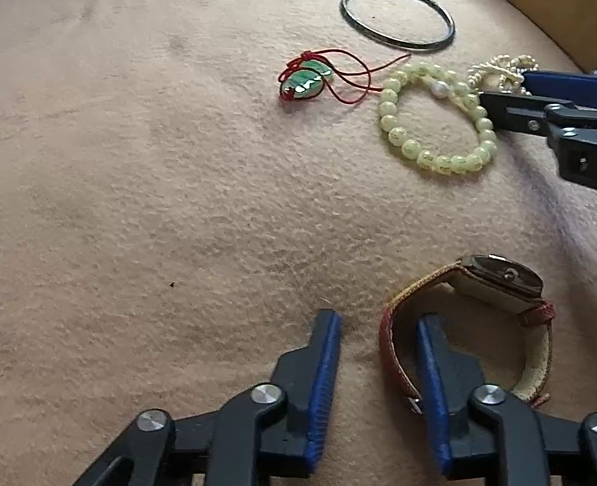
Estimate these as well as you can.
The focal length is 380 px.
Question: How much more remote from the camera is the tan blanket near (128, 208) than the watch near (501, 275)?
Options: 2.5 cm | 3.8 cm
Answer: 2.5 cm

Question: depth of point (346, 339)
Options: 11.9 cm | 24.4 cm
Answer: 11.9 cm

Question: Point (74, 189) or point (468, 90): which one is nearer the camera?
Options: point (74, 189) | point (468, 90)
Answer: point (74, 189)

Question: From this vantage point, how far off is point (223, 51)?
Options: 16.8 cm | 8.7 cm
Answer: 16.8 cm

